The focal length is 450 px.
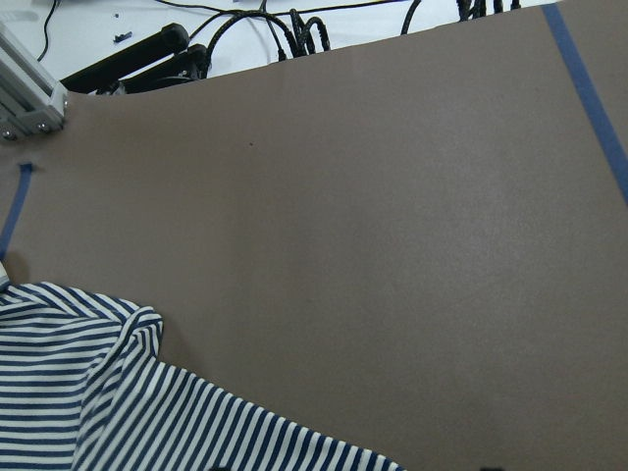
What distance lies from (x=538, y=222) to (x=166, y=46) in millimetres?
388

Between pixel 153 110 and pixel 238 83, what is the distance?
7.2 centimetres

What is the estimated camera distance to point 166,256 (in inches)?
11.35

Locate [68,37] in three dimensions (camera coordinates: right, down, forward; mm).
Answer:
(-351, -279, 643)

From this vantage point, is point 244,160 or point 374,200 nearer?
point 374,200

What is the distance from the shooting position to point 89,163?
34.6 cm

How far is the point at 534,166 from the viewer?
0.259 m

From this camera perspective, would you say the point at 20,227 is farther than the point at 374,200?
Yes

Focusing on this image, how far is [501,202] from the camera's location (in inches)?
9.95

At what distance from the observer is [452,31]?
326 millimetres

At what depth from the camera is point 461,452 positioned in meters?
0.199

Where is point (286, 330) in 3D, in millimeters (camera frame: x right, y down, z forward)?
(-16, 52, 246)

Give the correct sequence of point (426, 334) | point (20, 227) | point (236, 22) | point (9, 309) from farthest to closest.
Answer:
point (236, 22), point (20, 227), point (9, 309), point (426, 334)

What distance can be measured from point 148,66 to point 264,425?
0.411 m

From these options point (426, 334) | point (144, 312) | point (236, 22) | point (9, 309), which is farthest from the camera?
point (236, 22)

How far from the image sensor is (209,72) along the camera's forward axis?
0.531 m

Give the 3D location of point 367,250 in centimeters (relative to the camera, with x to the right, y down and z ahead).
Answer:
(3.0, 0.9, 25.8)

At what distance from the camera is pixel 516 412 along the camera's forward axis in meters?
0.202

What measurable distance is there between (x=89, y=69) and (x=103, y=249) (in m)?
0.263

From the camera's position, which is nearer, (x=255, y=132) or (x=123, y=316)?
(x=123, y=316)

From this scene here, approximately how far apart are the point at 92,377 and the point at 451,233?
211mm

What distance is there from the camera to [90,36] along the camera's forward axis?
2.072 feet

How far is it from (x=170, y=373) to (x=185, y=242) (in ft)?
0.272
